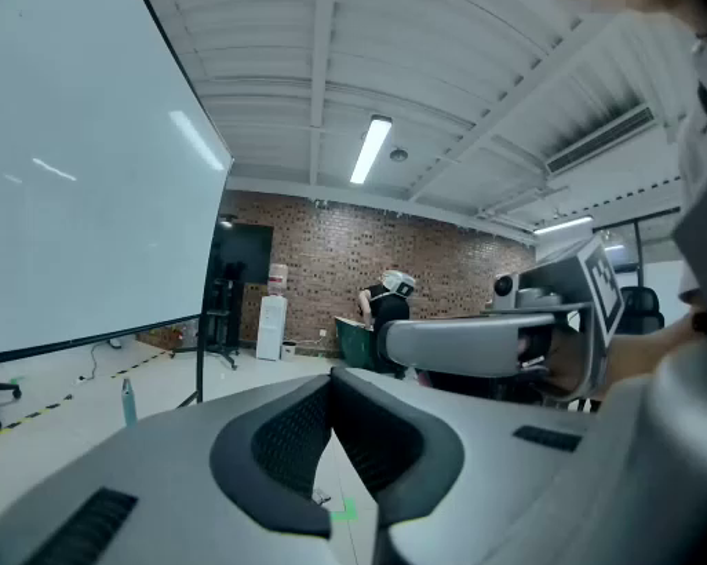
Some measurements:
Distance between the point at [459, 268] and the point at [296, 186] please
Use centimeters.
299.8
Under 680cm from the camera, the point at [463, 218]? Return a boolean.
true
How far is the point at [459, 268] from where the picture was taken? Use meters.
3.452
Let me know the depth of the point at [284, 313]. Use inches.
100.5
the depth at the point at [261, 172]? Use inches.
105.1
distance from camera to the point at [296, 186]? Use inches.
110.1
